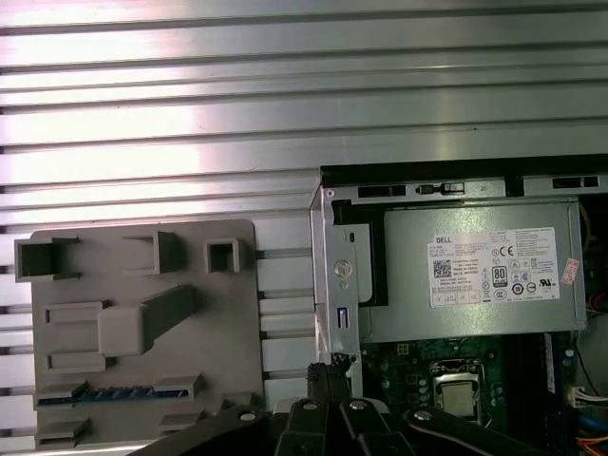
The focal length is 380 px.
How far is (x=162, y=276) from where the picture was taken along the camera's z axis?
1.198 feet

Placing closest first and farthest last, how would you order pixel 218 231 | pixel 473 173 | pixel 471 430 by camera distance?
pixel 471 430 → pixel 473 173 → pixel 218 231

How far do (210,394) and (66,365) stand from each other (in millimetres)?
138

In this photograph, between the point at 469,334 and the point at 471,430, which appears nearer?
the point at 471,430

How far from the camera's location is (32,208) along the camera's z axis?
37.2 cm

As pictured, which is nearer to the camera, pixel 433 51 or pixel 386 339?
pixel 386 339

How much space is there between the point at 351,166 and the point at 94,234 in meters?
0.284

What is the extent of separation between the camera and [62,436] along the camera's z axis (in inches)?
13.22

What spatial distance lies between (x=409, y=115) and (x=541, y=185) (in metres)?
0.196

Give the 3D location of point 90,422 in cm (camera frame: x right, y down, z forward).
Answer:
(-20.6, 18.4, 35.8)

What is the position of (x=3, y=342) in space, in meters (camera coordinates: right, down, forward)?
(-0.297, 0.109, 0.367)

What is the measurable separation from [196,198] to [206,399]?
7.76 inches

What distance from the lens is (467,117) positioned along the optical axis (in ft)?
1.259

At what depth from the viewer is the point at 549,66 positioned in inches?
15.26

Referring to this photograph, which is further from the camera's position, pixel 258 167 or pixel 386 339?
pixel 258 167

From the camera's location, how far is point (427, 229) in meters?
0.219

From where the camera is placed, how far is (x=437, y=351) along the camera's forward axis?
358 mm

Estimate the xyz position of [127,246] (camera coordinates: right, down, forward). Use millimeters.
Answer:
(-172, 14, 366)

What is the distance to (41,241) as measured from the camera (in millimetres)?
327

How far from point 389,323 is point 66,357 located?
312mm

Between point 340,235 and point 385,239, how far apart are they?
0.099 feet

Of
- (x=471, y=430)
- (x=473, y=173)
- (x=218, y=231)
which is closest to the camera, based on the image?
(x=471, y=430)

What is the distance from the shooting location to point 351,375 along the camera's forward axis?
0.203 m
